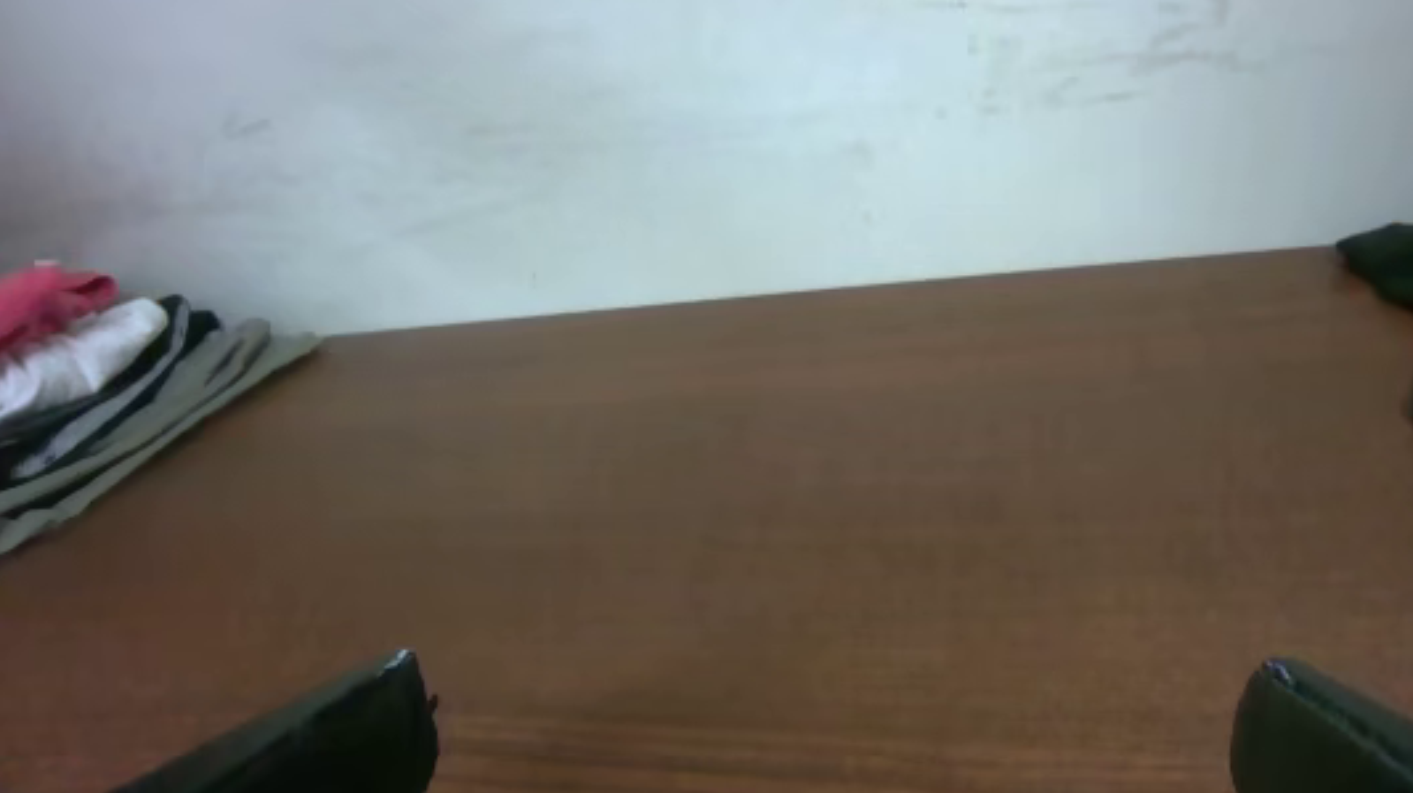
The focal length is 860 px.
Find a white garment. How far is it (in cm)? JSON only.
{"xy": [64, 367], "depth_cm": 55.5}
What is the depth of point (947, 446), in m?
0.439
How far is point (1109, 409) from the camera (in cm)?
44.5
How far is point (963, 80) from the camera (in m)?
0.558
